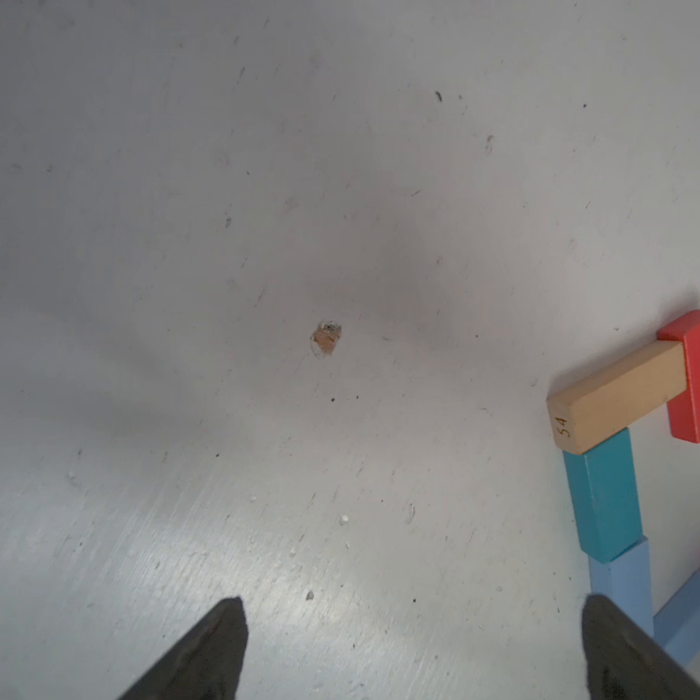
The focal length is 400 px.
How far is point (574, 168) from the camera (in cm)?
17.8
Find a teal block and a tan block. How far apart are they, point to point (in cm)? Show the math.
Teal block: at (602, 471), depth ≈ 19.2 cm
Tan block: at (602, 405), depth ≈ 18.6 cm
Offset across the image ≈ 3.1 cm
Depth offset = 19.2 − 18.6 = 0.6 cm
Straight-line distance = √(offset across the image² + depth offset²) = √(3.1² + 0.6²) = 3.2 cm
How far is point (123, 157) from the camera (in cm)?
11.4
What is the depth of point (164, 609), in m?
0.136
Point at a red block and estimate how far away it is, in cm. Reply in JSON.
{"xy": [696, 410], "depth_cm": 21.3}
